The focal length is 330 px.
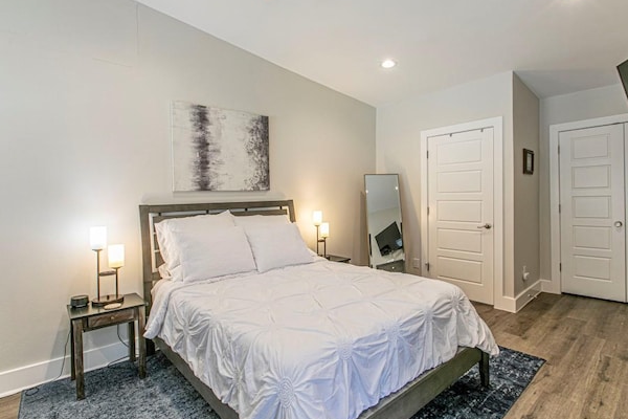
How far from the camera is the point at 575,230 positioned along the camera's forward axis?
4302 millimetres

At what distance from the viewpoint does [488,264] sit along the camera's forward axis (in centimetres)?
388

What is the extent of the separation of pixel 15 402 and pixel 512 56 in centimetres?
496

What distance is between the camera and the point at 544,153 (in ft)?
14.7

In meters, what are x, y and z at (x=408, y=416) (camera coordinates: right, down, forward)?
(0.48, 1.05, 1.64)

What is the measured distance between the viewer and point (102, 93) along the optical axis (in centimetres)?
262

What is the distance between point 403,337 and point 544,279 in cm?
405

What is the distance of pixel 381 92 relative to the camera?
4450mm

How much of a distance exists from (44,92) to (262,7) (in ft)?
5.75

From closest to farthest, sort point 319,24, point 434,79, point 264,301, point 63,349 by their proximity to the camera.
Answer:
point 264,301, point 63,349, point 319,24, point 434,79

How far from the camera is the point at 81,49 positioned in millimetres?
2536

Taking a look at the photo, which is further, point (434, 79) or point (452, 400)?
point (434, 79)

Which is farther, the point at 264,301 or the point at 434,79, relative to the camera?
the point at 434,79

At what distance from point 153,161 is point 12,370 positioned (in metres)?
1.77

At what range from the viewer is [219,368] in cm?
161

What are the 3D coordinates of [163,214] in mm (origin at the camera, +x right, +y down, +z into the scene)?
(-1341, 44, 2947)

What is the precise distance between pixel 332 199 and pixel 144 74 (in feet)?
8.24

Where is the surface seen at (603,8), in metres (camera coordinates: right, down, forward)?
(2.22, -1.54, 2.51)

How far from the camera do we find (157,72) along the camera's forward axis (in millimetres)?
2896

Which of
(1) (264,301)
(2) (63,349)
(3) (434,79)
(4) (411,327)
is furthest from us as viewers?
(3) (434,79)

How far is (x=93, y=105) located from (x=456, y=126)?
3.82m

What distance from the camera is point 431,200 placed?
441 cm

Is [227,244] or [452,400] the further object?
[227,244]
